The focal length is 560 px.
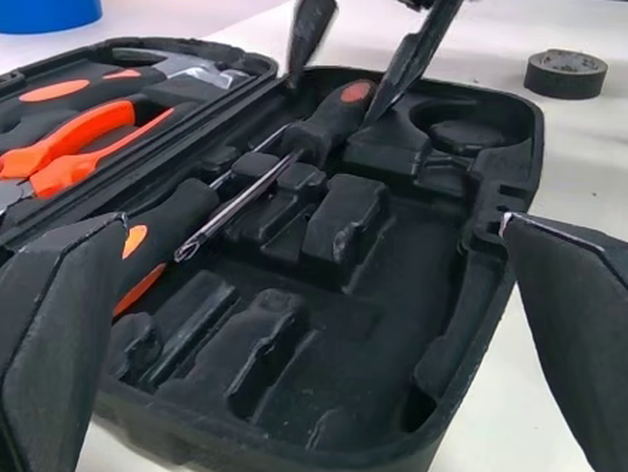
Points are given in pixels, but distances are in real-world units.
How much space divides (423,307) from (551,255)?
0.330 feet

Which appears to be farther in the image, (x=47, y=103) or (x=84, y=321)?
(x=47, y=103)

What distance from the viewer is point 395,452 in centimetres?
12.4

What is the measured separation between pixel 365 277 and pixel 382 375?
0.044 m

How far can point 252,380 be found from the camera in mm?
150

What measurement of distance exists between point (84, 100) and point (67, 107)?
10 mm

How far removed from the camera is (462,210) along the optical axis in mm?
234

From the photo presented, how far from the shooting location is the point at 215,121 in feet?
0.831

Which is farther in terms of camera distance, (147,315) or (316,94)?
(316,94)

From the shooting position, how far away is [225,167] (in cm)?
23.7

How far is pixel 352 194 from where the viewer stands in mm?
216

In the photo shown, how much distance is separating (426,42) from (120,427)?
217 mm

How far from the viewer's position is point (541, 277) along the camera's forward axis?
0.303 ft

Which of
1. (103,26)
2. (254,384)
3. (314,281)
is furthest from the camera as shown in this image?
(103,26)

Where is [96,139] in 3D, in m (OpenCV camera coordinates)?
(-0.101, -0.045, 0.252)

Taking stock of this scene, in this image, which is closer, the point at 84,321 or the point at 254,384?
the point at 84,321

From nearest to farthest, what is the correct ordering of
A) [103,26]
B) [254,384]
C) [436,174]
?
[254,384], [436,174], [103,26]

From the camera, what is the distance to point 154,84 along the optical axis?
302 millimetres

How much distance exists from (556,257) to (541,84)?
0.321 meters

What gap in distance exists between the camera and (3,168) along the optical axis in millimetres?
219

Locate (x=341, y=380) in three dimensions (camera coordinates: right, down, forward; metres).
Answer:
(0.007, 0.040, 0.161)

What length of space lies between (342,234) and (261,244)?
0.029 metres

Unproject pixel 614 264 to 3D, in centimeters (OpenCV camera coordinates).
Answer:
(4.0, 0.4, 7.7)
